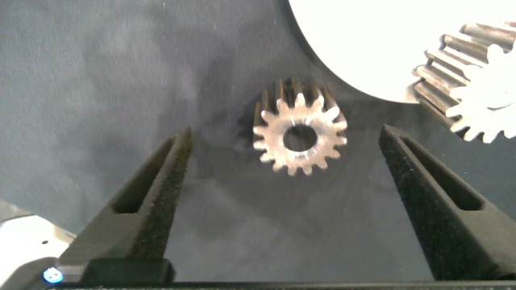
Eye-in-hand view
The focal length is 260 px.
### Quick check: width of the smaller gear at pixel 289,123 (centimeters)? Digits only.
4

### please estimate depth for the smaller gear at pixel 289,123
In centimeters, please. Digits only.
11

